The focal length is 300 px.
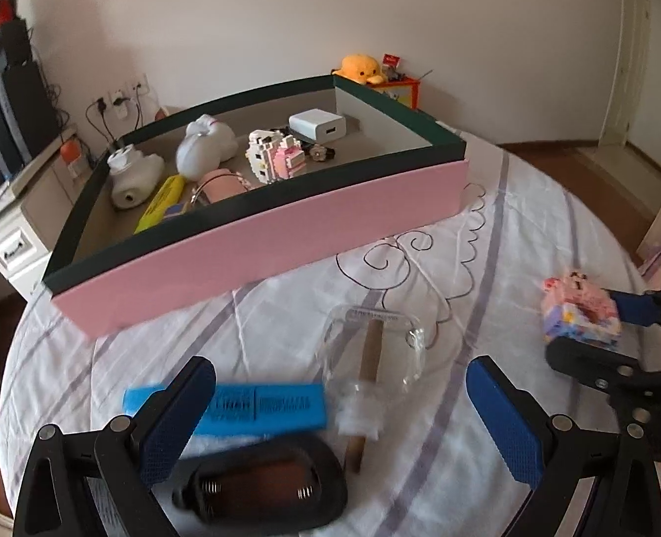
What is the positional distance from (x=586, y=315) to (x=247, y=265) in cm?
18.9

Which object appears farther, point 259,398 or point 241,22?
point 241,22

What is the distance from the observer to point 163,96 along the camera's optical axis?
920 mm

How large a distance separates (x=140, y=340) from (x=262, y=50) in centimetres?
119.5

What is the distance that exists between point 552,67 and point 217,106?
2.198m

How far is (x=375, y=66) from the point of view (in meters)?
0.958

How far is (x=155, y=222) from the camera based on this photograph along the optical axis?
8.02 inches

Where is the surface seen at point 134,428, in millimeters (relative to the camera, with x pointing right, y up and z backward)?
(-54, -44, -62)

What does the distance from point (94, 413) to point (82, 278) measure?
79 millimetres

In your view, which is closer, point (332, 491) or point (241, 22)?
point (332, 491)

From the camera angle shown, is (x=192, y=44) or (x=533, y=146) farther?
(x=533, y=146)

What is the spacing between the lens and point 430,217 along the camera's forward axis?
0.645 ft

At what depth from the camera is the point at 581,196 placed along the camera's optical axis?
4.562ft

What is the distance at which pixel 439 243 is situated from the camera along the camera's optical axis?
18.7 centimetres

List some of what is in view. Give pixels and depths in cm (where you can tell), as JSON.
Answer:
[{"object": "clear plastic packet", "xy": [375, 346]}, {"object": "blue highlighter", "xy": [247, 403], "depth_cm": 11.9}, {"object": "black remote", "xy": [267, 492], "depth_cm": 9.3}]

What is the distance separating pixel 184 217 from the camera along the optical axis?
0.137 metres

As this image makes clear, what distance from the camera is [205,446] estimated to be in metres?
0.114

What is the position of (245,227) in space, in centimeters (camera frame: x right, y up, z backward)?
(-4.4, 2.1, -15.2)
